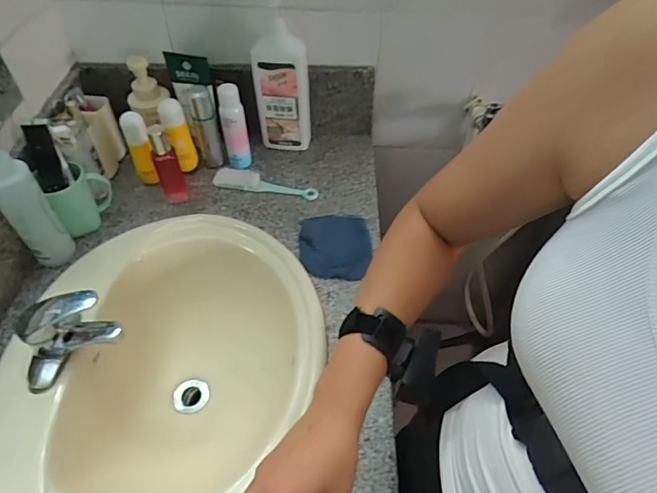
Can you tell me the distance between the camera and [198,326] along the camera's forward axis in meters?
0.774

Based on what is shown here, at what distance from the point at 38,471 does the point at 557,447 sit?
58.9 centimetres

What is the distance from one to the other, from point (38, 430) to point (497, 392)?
57.3 cm

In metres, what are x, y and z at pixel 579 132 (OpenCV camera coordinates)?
(0.142, -0.065, 0.260)

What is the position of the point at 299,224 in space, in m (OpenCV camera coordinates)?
(-0.052, -0.039, 0.832)

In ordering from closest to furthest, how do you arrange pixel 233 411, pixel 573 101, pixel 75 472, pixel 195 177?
1. pixel 573 101
2. pixel 75 472
3. pixel 233 411
4. pixel 195 177

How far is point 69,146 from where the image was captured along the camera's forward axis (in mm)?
765

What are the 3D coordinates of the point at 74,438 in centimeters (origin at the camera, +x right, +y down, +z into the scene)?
(-33.9, 25.6, 62.0)

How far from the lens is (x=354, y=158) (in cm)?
95.6

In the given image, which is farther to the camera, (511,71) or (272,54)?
(511,71)

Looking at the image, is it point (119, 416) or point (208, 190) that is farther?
point (208, 190)

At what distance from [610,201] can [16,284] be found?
2.666 ft

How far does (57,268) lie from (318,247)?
43.2 cm

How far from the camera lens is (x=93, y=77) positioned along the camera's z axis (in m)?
0.859

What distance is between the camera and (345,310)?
0.731 meters

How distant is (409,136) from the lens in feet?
3.246

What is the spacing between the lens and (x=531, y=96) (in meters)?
0.287

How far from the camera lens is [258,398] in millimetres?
735

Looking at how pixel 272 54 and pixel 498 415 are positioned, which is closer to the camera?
pixel 498 415

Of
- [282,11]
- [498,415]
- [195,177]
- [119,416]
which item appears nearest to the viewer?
[498,415]

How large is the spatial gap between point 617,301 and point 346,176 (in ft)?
2.360

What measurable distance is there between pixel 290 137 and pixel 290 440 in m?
0.677

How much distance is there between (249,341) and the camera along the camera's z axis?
76.7 cm
